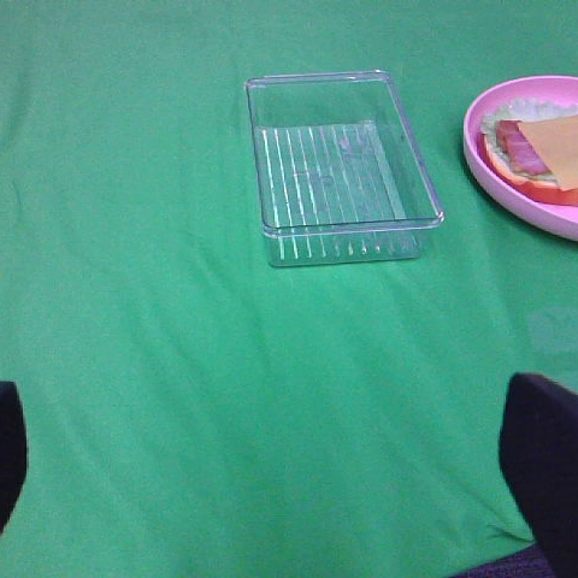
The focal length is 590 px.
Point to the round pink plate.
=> (530, 213)
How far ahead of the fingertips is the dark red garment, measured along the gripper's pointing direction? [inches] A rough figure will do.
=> no dark red garment visible
